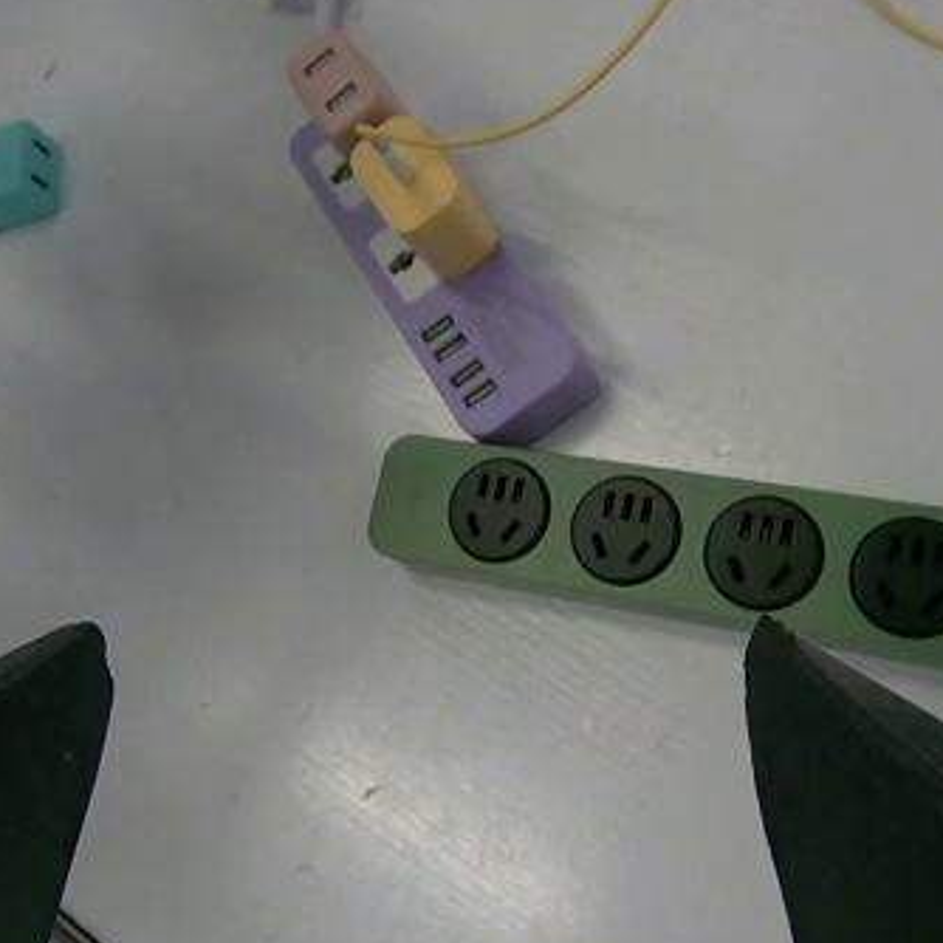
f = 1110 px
> Identify which of the purple power strip at (484,337) and the green power strip at (879,577) is farther from the gripper's fingertips.
purple power strip
> Is the yellow plug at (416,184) more than 16 centimeters from the gripper's fingertips in a straight line?
yes
